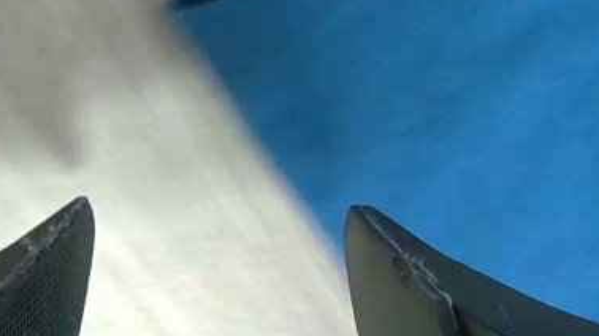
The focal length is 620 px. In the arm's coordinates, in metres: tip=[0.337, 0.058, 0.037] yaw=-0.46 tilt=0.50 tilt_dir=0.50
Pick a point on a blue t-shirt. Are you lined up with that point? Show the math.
Blue t-shirt: pixel (522, 42)
Going straight down, the gripper lands at: (197, 166)
Gap right in the image ≈ 0.097 m
Gap up in the image ≈ 0.027 m
Image right, in the arm's axes = (cos(yaw), sin(yaw)) = (cos(-0.46), sin(-0.46)) = (0.896, -0.444)
Image up, in the arm's axes = (-sin(yaw), cos(yaw)) = (0.444, 0.896)
Move = gap right × image right + gap up × image up = 0.097 × (0.896, -0.444) + 0.027 × (0.444, 0.896) = (0.099, -0.019) m
Goal = tip + move = (0.337, 0.058) + (0.099, -0.019) = (0.436, 0.039) m
Distance to move = √(0.099² + (-0.019)²) = 0.101 m
Lined up (within 0.02 m)? 0.101 ≥ 0.02, so no
